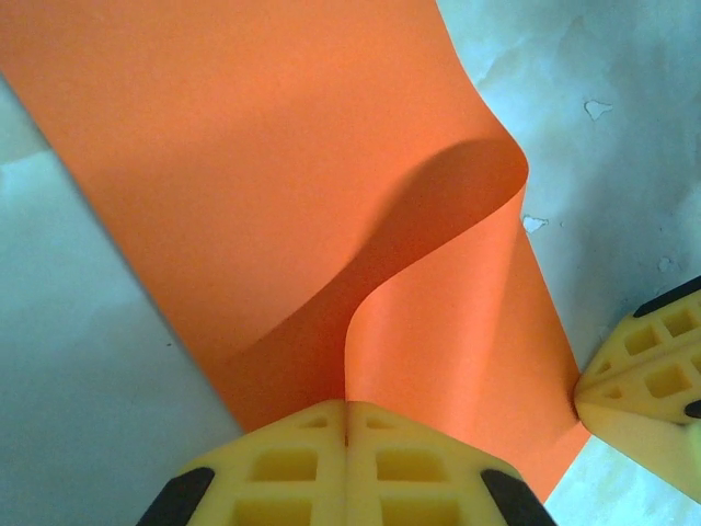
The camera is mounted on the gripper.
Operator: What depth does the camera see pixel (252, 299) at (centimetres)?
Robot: 9.0
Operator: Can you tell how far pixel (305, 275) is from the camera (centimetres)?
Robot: 9.6
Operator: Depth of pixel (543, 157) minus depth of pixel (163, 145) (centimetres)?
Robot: 5.4
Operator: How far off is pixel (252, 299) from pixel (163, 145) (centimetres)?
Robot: 3.5
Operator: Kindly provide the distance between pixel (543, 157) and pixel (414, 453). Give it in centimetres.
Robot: 10.5
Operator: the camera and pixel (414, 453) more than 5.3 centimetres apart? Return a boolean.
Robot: true
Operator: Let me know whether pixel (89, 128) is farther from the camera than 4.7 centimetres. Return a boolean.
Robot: true
